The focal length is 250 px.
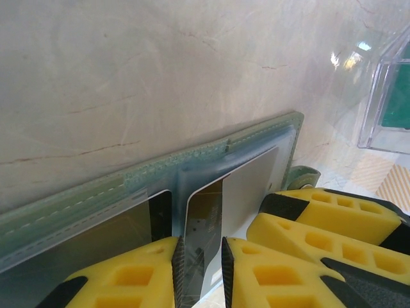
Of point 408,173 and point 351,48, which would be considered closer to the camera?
point 351,48

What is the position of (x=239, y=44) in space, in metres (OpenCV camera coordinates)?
(0.013, -0.036, 0.083)

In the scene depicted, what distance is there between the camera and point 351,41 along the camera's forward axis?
135mm

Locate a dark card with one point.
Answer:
(160, 208)

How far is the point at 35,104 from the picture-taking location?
0.174 ft

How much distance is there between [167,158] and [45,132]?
37mm

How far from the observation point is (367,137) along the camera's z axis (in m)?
0.241

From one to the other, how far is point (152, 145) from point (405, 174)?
711mm

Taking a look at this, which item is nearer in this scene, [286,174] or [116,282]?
[116,282]

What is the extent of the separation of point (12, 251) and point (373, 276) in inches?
4.12

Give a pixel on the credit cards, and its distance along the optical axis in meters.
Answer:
(247, 186), 0.118 meters

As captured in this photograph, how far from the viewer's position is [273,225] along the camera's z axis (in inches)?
4.25

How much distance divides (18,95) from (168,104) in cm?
3.7

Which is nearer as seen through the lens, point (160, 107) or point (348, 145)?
point (160, 107)

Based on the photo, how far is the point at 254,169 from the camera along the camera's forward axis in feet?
0.388

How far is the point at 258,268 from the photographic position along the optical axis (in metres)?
0.069

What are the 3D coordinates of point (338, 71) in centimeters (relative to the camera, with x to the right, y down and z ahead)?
(7.9, -4.7, 14.3)

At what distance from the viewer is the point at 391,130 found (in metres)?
0.237

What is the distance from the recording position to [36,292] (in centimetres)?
7.1
